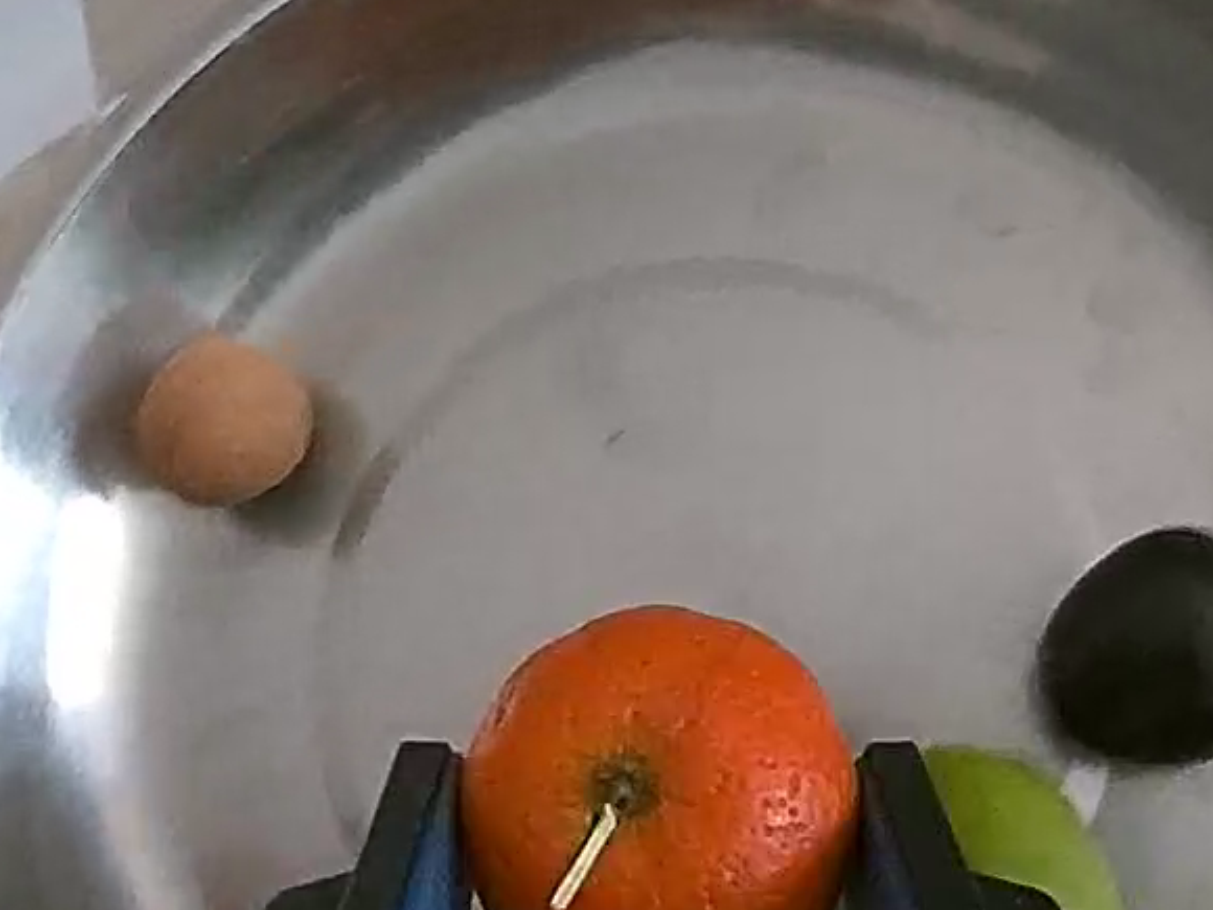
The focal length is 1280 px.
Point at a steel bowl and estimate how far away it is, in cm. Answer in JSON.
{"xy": [808, 226], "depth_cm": 18.9}
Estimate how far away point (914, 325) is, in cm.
18.1
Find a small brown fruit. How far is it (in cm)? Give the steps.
Pixel: (226, 415)
Edge pixels: (179, 495), (267, 355)
Size in pixels = √((267 − 179)² + (495 − 355)²) = 165 px
Actual size ≈ 2.5 cm
Depth = focal length × actual size / size in pixels = 1280 × 2.5 / 165 = 19.4 cm
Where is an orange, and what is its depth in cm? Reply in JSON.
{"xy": [691, 726], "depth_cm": 10.5}
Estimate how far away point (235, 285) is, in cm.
20.1
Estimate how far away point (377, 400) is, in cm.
19.8
